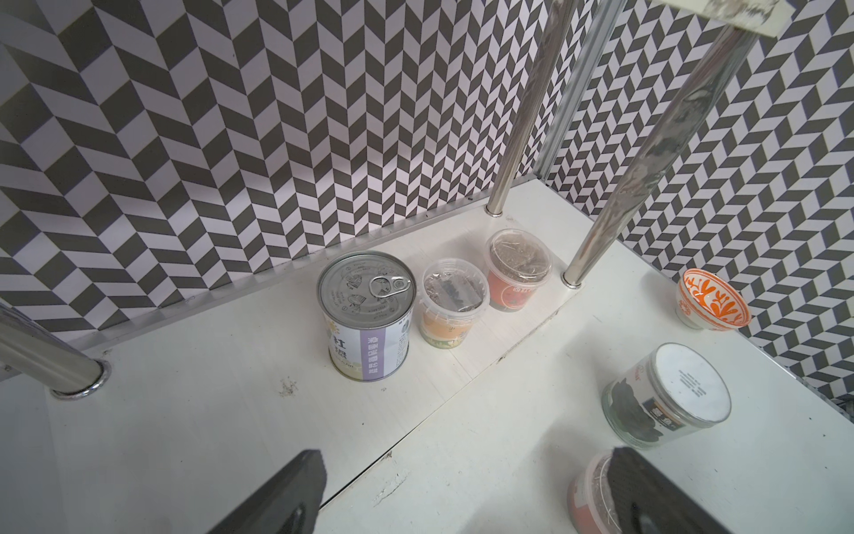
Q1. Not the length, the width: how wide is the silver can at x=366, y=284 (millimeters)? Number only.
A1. 64

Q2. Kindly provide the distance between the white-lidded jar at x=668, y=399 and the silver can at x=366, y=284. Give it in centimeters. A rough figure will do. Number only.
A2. 31

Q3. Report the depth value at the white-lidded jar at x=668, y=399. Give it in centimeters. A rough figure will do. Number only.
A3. 30

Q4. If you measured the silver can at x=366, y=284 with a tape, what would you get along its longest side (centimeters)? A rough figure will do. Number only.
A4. 11

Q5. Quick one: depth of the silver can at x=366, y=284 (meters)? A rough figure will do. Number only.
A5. 0.24

